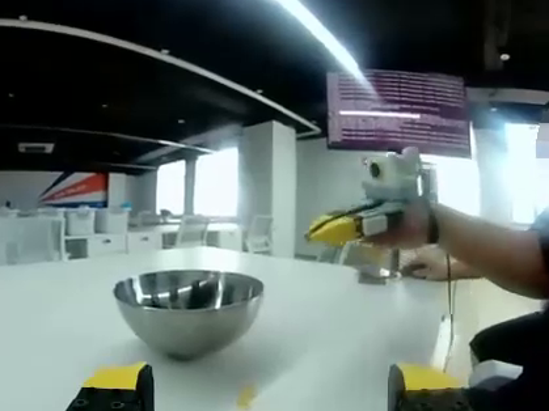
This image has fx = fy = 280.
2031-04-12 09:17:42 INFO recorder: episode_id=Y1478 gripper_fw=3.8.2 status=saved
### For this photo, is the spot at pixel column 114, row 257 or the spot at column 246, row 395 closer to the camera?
the spot at column 246, row 395

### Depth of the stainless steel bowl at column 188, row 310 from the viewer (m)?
roughly 0.245 meters

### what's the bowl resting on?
the white table

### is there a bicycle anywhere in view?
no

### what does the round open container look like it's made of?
It looks like shiny metal, probably stainless steel.

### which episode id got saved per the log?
Y1478

